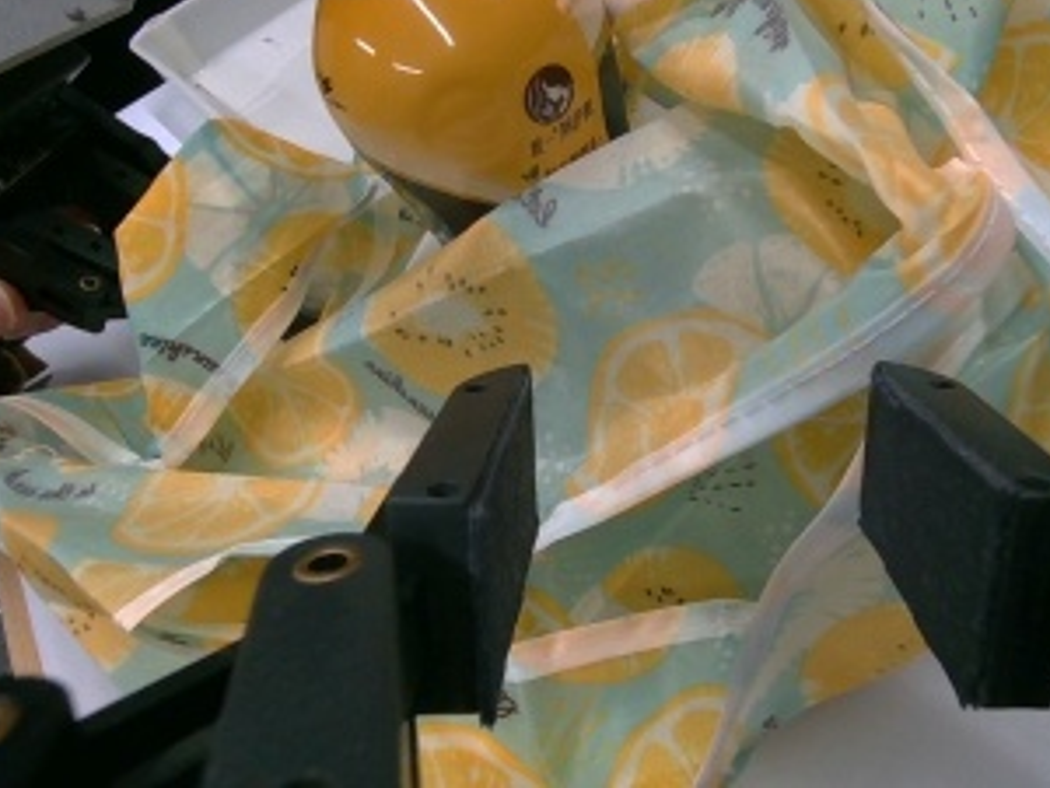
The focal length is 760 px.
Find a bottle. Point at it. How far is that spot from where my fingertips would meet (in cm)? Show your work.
Where the fingertips would meet: at (695, 412), depth ≈ 11.2 cm
Bottle: at (463, 71), depth ≈ 13.7 cm
Forward = object depth - fingertip depth = 13.7 - 11.2 = 2.5 cm
Right of the fingertips ≈ -4.0 cm
Down from the fingertips ≈ -6.0 cm
Straight-line distance = sqrt(forward^2 + right^2 + down^2) = sqrt(2.5^2 + (-4.0)^2 + (-6.0)^2) = 7.6 cm
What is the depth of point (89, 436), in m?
0.192
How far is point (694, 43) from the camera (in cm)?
15.0
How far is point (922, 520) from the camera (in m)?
0.083
